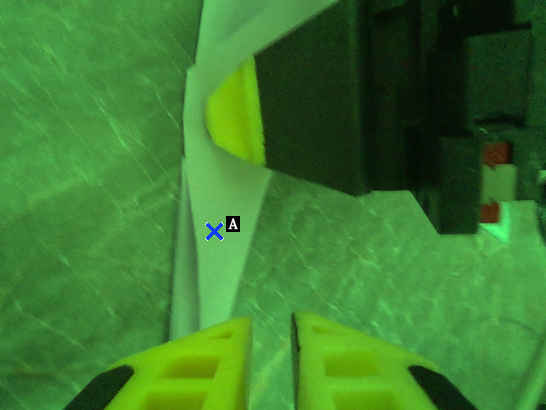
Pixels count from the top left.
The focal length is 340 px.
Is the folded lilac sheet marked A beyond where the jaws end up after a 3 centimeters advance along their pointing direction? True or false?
True
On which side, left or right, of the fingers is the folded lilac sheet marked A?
Left
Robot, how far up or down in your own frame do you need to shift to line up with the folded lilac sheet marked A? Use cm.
Up: 0.4 centimeters
